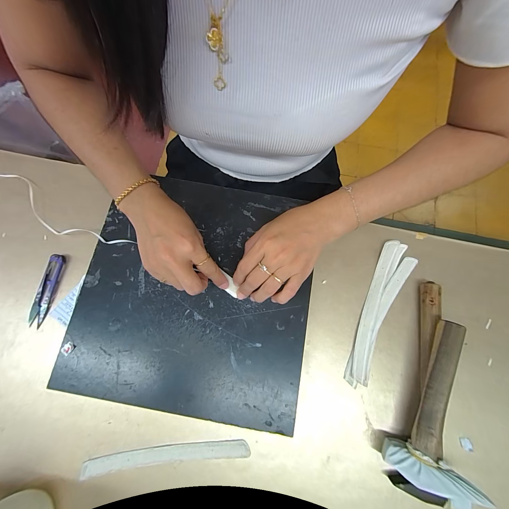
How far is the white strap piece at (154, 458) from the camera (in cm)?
28.6
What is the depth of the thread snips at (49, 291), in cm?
33.1
